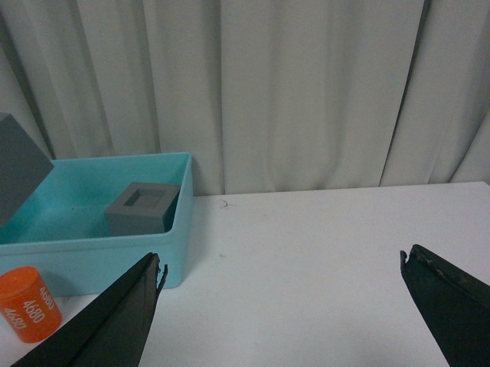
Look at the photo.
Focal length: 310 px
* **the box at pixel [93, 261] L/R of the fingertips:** Left.
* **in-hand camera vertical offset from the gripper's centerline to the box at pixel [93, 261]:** Down 19.9 centimeters.
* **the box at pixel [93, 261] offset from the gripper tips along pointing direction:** 20.4 centimeters.
